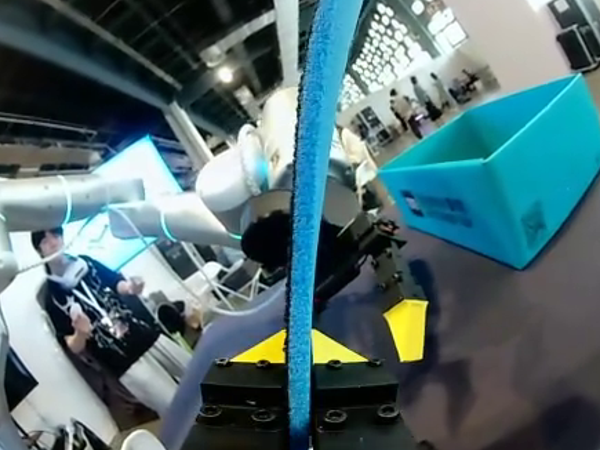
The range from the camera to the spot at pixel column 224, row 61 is 20.1 feet.
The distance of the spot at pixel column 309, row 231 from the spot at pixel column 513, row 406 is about 0.8 feet.
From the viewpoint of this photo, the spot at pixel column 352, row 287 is 1.7 feet away.
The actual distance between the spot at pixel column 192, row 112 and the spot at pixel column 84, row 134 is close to 9.6 feet.
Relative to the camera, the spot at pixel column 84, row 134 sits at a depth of 16.2 feet.
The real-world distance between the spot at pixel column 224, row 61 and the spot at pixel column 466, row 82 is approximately 19.0 feet.
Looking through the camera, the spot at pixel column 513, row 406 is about 0.5 feet away.
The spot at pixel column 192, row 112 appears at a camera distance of 22.7 feet.
